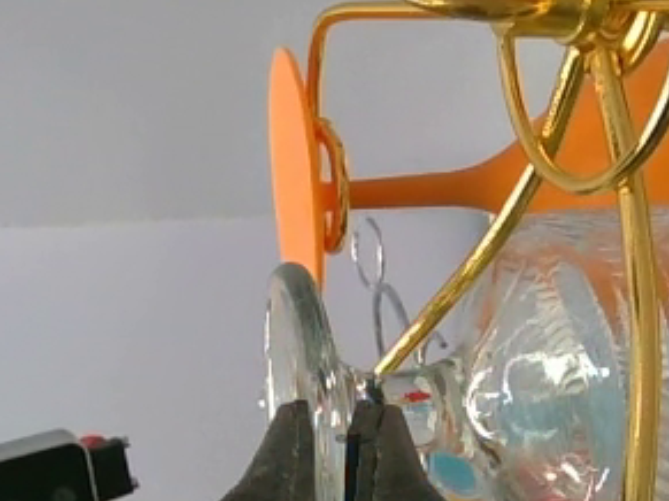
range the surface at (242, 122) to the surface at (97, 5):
20.3 cm.
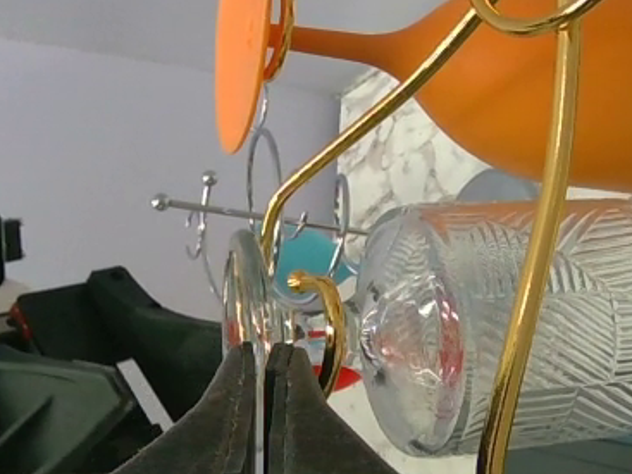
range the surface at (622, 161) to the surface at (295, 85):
82.1 cm.
